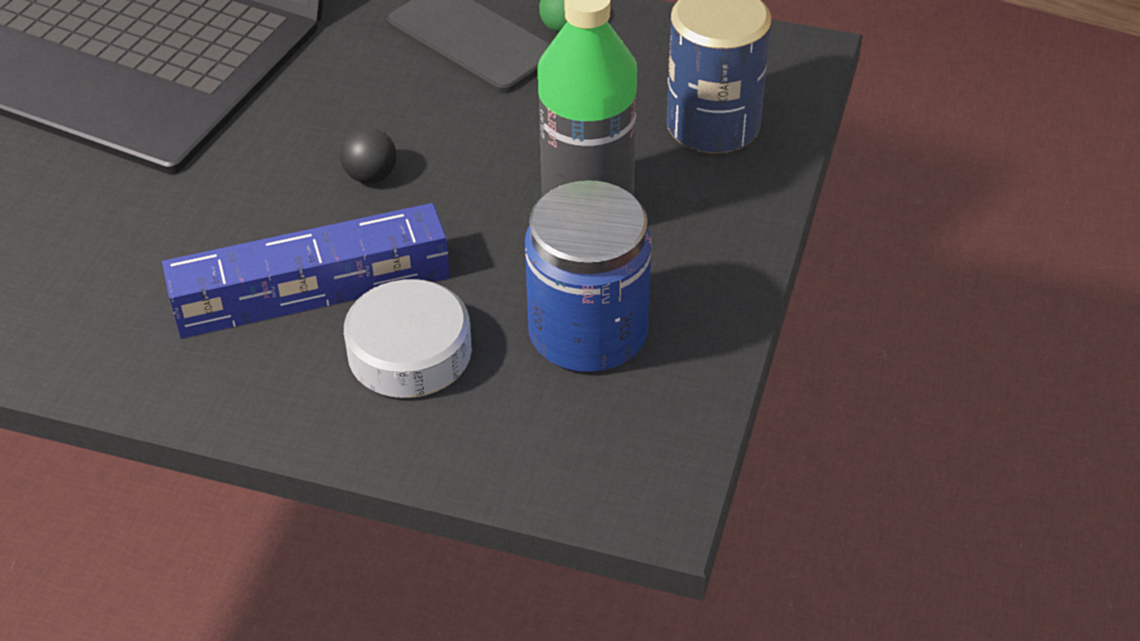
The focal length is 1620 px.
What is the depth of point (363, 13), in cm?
139.2
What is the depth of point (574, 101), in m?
1.106
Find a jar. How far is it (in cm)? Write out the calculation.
Location: (588, 275)
Edge pixels: (588, 181), (588, 370)
Span in pixels = 370 − 181 = 189 px
Physical span ≈ 12.8 cm
Distance from the camera = focal length × physical span ÷ span in pixels = 1620 × 12.8 ÷ 189 = 109.7 cm
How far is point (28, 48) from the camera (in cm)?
134.4
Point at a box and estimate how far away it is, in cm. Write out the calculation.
Location: (305, 270)
Edge pixels: (170, 300), (445, 239)
Span in pixels = √((445 − 170)² + (300 − 239)²) = 282 px
Physical span ≈ 19.3 cm
Distance from the camera = focal length × physical span ÷ span in pixels = 1620 × 19.3 ÷ 282 = 110.9 cm
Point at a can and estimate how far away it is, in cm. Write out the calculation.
Location: (717, 73)
Edge pixels: (669, 73), (764, 78)
Span in pixels = √((764 − 669)² + (78 − 73)²) = 95 px
Physical span ≈ 7.2 cm
Distance from the camera = focal length × physical span ÷ span in pixels = 1620 × 7.2 ÷ 95 = 122.8 cm
